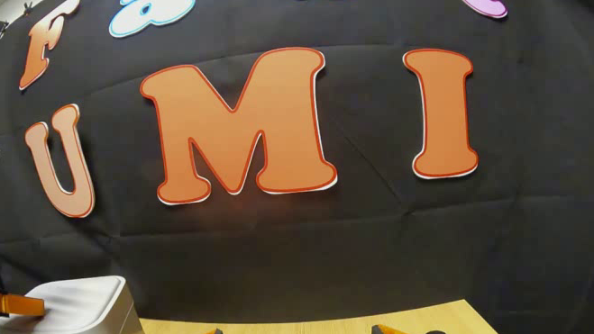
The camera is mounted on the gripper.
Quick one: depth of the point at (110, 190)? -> It's about 57.5 cm away.
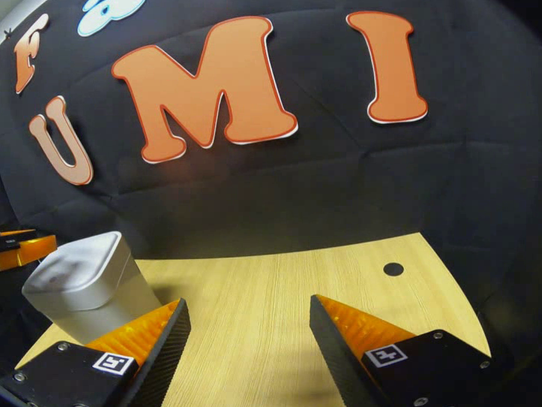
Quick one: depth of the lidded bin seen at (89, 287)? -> It's about 22.6 cm away.
